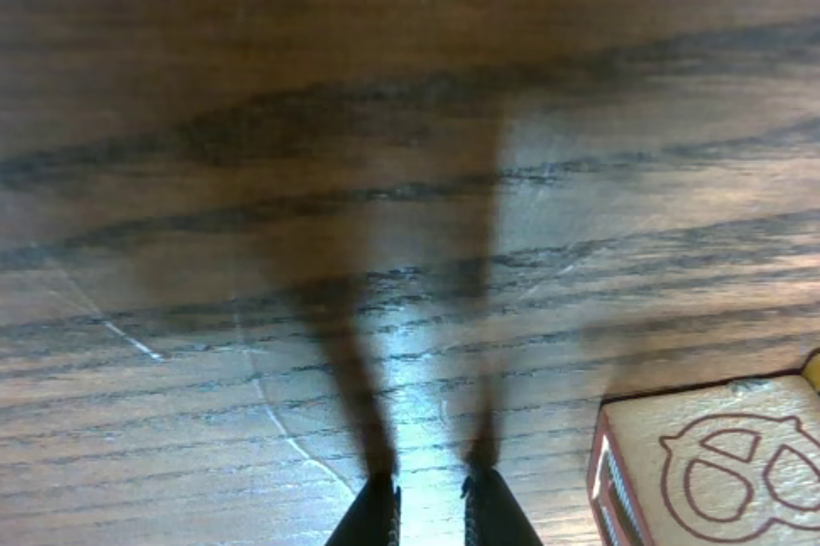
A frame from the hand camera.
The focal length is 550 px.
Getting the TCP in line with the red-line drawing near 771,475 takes 5 centimeters right and 2 centimeters up.
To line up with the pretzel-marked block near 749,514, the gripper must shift right.
